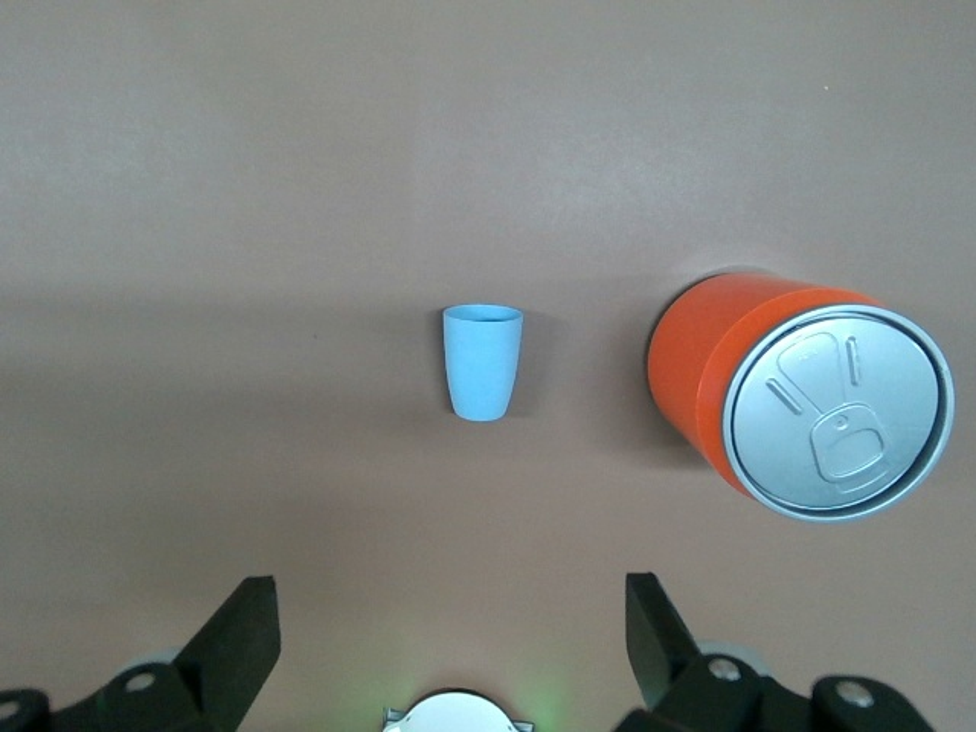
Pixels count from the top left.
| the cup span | 12.1 centimetres |
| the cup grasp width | 7.3 centimetres |
